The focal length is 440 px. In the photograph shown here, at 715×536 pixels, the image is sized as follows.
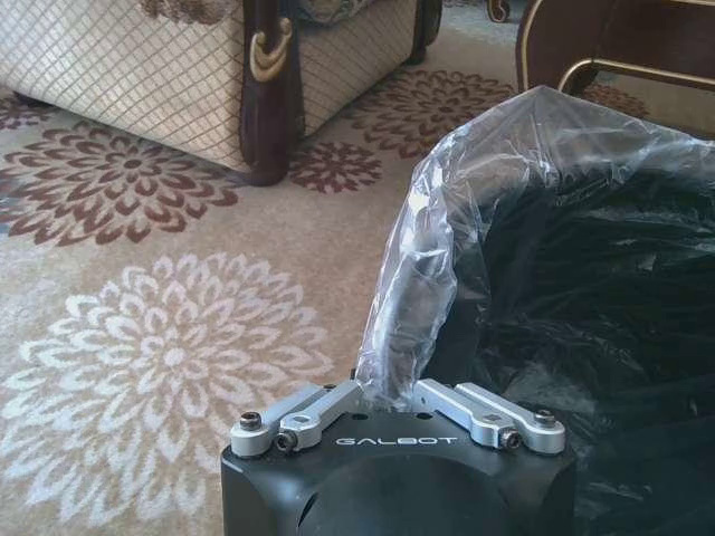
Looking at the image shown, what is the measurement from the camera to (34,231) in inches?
32.07

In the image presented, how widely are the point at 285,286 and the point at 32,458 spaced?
399 millimetres

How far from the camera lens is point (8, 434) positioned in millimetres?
548

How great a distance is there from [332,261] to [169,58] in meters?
0.471

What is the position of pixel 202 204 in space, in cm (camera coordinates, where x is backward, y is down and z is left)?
(-88.7, -14.1, 31.8)

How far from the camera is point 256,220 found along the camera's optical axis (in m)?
0.856

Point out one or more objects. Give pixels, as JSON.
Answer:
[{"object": "black trash bin", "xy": [581, 290]}]

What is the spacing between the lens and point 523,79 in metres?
0.733

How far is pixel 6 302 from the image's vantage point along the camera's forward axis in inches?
27.43

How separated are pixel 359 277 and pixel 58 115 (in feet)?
3.127

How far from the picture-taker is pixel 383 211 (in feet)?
2.916

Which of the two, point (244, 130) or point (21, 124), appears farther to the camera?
point (21, 124)

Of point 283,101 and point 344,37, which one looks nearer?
point 283,101

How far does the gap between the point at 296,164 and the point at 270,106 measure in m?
0.200

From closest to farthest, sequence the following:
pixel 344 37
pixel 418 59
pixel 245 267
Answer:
pixel 245 267 → pixel 344 37 → pixel 418 59

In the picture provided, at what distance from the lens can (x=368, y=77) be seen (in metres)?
1.156

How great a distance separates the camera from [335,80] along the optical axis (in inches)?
39.81

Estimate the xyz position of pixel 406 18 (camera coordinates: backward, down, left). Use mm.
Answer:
(-1222, -717, -128)
